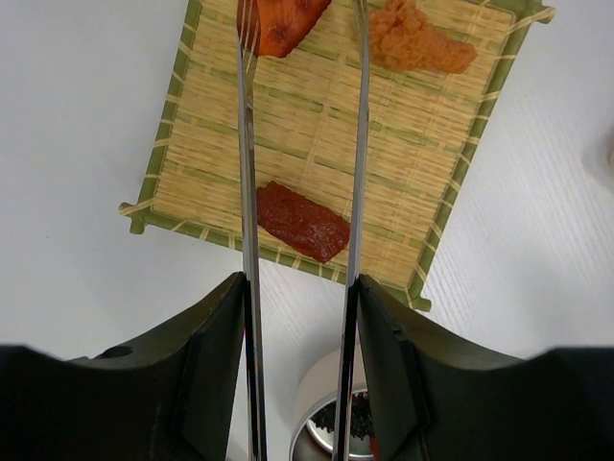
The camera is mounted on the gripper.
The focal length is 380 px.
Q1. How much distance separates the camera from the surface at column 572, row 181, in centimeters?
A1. approximately 26.6 centimeters

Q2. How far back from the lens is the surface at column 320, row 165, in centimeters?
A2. approximately 26.4 centimeters

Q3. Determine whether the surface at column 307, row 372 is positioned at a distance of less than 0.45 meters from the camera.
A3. yes

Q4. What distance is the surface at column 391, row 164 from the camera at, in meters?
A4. approximately 0.262 meters

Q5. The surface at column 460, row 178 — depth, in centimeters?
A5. approximately 25.9 centimeters

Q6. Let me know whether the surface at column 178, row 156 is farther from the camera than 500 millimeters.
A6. no

